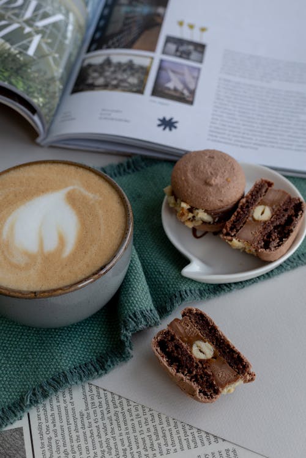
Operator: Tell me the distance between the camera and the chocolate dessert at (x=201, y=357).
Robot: 35.9cm
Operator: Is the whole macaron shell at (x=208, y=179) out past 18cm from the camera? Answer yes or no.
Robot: Yes
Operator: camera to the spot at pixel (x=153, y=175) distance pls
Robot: 45.6cm
